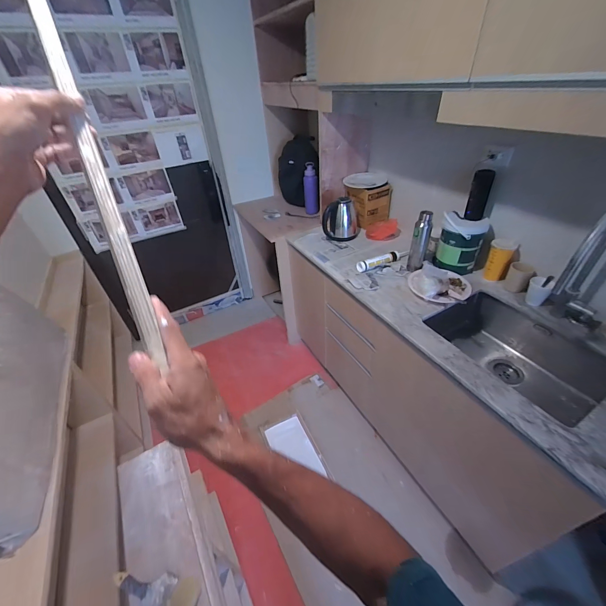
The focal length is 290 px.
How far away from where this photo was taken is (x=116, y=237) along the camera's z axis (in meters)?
0.309

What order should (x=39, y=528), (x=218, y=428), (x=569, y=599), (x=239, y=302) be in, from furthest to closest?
(x=239, y=302) → (x=569, y=599) → (x=39, y=528) → (x=218, y=428)

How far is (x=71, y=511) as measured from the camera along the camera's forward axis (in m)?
1.016

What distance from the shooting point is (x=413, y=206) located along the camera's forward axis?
4.895ft

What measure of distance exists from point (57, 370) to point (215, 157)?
1.589m

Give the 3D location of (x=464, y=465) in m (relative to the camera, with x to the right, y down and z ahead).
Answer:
(0.634, 0.636, 1.118)

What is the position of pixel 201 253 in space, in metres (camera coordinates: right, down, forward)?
(-0.801, -0.390, 2.252)

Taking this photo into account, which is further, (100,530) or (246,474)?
(100,530)

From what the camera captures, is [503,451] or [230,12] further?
[230,12]

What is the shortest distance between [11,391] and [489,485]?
1582 mm

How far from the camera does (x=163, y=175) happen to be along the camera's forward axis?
1837mm

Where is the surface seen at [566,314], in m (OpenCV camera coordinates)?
(0.974, 0.044, 1.056)

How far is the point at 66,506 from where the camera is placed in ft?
3.402

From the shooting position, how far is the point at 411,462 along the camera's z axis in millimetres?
1417

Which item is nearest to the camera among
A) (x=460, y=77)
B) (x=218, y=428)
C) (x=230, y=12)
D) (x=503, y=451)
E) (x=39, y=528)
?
(x=218, y=428)

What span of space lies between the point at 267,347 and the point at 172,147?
149.8cm

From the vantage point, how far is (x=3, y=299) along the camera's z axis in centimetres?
104.5

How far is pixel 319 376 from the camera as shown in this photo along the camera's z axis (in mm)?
1999

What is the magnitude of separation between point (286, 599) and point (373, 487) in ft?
1.993

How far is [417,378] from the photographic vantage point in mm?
1142

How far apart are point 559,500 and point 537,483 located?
56 mm

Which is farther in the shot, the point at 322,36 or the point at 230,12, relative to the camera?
the point at 230,12

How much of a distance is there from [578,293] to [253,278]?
2.129m
